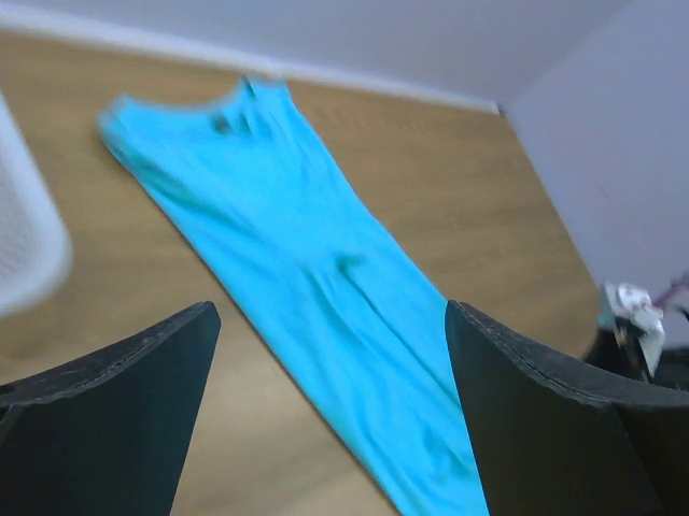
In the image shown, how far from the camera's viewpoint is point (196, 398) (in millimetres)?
128

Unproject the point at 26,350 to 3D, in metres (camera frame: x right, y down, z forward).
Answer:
(-0.226, 0.061, 0.293)

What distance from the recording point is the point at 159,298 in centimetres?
35.5

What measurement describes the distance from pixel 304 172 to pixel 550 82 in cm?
62.3

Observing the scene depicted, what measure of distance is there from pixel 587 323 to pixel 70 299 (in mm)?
721

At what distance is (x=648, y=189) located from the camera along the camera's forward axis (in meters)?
0.728

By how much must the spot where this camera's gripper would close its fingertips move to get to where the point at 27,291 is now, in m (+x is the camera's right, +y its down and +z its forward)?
(-0.164, -0.001, 0.071)

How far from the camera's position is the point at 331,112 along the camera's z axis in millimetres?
573

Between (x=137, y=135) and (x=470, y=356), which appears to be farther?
(x=137, y=135)

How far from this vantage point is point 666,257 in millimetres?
716

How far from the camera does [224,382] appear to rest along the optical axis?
355 mm

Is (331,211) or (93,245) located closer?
(93,245)

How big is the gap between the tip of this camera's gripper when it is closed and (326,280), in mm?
286

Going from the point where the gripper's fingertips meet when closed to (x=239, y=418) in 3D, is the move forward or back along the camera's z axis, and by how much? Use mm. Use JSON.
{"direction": "forward", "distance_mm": 199}

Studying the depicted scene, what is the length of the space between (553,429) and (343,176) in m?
0.476

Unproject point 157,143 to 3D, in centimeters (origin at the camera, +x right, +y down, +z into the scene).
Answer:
(-18.6, -11.8, 41.0)

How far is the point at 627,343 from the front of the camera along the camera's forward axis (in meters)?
0.406

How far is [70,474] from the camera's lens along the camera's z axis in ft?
0.233

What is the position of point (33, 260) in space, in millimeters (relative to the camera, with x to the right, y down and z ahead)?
(-184, -2, 245)

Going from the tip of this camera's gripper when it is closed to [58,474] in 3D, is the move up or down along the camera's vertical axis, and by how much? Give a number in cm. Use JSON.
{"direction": "down", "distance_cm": 1.8}

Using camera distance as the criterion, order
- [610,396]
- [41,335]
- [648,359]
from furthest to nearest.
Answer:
1. [648,359]
2. [41,335]
3. [610,396]

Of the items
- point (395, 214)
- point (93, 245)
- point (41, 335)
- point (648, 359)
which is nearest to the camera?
point (41, 335)

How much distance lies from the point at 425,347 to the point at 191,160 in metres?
0.319

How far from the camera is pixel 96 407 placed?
0.078 metres

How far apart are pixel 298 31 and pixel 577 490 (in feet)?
1.871

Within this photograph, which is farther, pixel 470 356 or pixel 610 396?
pixel 470 356

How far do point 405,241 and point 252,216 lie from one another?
20.9cm
